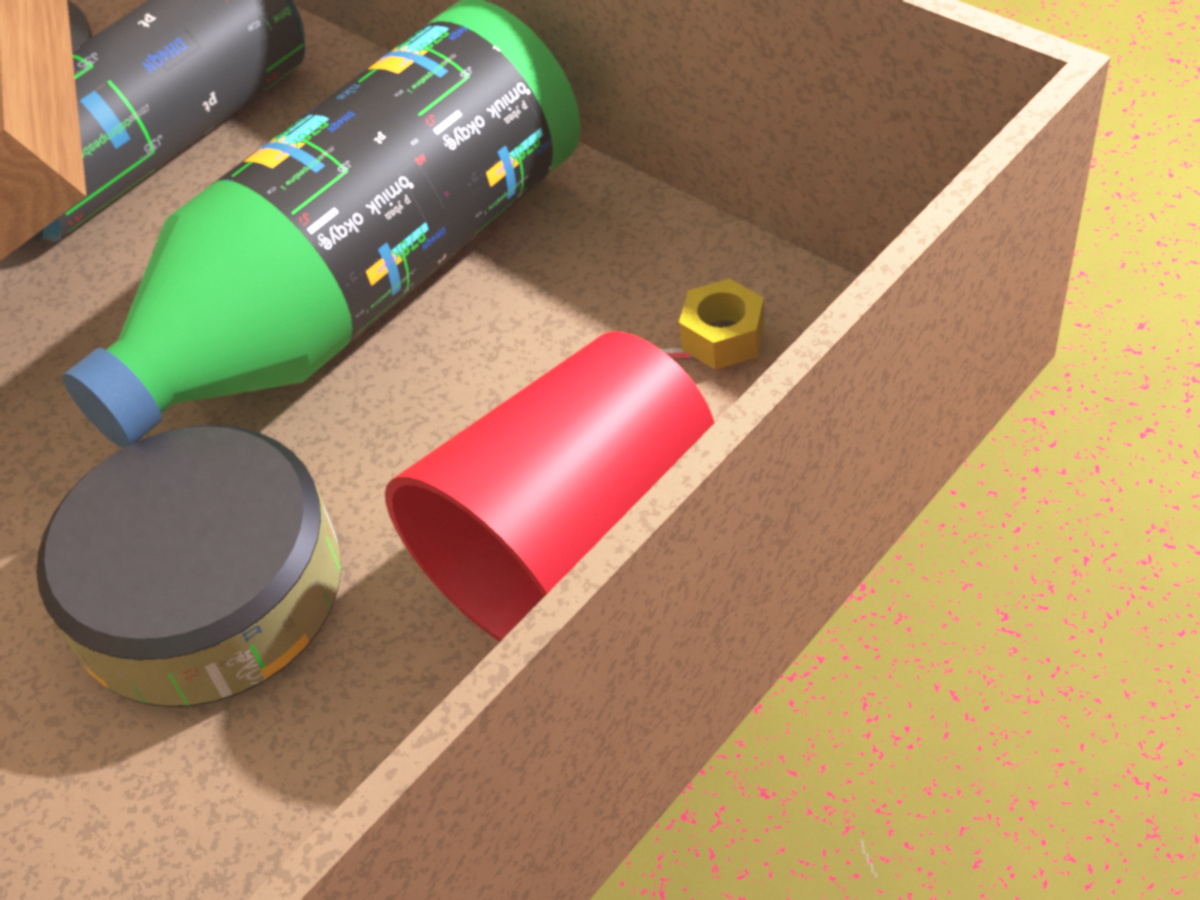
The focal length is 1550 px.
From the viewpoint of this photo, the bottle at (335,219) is 49.3 centimeters away.
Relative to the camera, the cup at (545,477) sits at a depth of 41.8 centimeters.
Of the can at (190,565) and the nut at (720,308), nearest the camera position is the can.
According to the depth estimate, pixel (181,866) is 42.6 centimeters from the camera.
